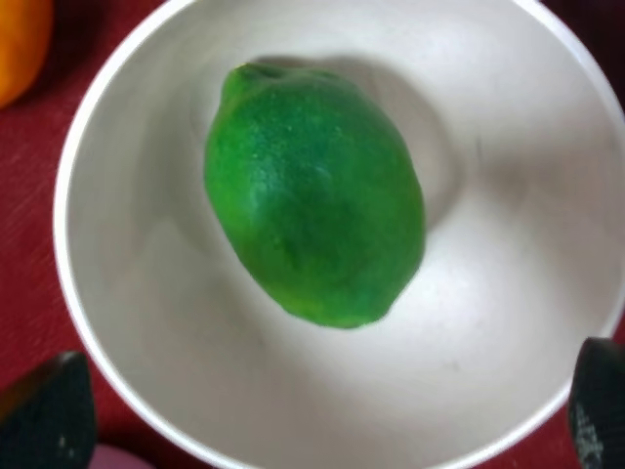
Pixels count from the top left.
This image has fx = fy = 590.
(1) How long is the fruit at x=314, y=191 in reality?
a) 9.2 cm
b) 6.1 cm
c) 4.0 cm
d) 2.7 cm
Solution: a
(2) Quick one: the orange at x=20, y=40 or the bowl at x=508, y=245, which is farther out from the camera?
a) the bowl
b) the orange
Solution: a
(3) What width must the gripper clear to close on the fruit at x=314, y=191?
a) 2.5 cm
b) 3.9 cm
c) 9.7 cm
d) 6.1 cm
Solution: d
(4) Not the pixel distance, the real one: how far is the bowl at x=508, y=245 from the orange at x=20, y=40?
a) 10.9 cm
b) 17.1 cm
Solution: b
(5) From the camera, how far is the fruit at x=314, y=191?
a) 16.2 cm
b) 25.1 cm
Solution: a
